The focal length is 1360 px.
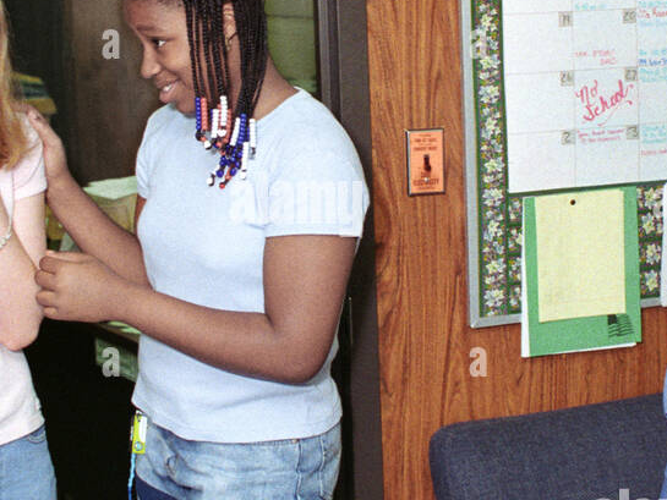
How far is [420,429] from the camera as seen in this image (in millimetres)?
2600

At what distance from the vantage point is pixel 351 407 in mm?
2544

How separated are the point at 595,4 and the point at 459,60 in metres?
0.30

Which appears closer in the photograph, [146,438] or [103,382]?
[146,438]

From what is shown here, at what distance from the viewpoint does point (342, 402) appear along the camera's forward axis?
251cm

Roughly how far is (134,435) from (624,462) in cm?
97

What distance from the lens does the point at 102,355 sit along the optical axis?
2725 mm

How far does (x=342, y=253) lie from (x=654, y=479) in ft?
3.19

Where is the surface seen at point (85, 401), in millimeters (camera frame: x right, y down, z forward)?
(-495, 303, 2698)

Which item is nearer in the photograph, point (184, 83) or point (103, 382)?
point (184, 83)

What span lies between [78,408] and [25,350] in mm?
484

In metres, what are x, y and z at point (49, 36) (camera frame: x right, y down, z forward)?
(-0.53, -0.40, 2.52)

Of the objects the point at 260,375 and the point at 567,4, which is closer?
the point at 260,375

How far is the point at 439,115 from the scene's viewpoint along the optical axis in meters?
2.54

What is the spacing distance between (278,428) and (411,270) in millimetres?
644

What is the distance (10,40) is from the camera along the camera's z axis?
2317 millimetres

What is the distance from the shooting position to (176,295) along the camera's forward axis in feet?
6.71

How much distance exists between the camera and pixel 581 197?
104 inches

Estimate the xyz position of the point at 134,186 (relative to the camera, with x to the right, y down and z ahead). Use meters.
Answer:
(-0.39, -0.12, 2.62)

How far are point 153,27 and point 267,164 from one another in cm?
26

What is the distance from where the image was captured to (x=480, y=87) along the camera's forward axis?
2554 millimetres
